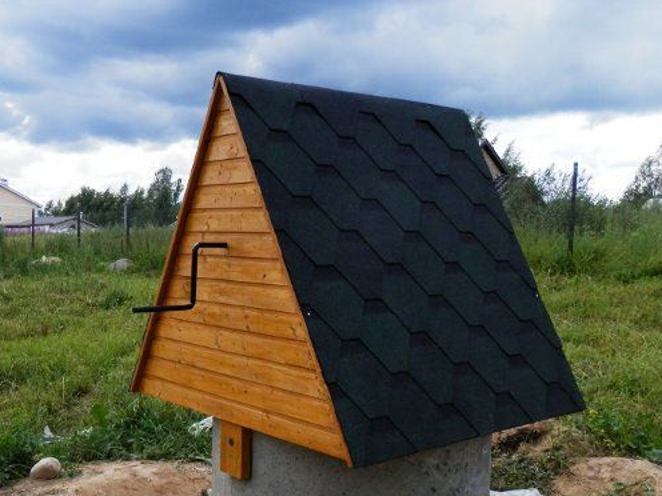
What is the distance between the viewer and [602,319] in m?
9.28

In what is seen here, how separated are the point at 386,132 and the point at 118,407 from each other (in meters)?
3.88

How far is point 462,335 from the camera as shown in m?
3.40

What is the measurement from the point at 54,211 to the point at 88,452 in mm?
62465

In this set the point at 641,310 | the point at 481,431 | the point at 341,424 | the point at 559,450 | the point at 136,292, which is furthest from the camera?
the point at 136,292

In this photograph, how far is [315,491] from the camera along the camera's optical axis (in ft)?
10.7

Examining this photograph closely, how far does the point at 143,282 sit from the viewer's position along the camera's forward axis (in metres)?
13.7

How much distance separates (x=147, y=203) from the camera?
131ft

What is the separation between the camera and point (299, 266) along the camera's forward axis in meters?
2.95

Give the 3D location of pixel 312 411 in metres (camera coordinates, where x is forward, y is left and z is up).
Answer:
(2.89, 0.07, -0.63)

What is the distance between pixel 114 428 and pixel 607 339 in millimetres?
5113

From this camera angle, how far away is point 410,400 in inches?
119

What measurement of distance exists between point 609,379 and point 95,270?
485 inches

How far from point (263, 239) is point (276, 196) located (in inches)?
7.2

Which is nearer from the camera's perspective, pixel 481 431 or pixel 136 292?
pixel 481 431

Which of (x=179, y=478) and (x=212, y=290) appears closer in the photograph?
(x=212, y=290)

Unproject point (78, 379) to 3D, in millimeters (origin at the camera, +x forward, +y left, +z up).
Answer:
(7076, 2439, -1264)

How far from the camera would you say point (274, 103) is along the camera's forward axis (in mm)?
3319

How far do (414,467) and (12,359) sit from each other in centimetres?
565

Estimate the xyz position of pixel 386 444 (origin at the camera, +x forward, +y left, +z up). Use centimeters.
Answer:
(286, -21, -75)

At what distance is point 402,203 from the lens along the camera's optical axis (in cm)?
352

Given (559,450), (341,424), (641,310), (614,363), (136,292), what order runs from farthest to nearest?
(136,292) > (641,310) > (614,363) > (559,450) > (341,424)

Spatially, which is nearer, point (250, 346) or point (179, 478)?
point (250, 346)
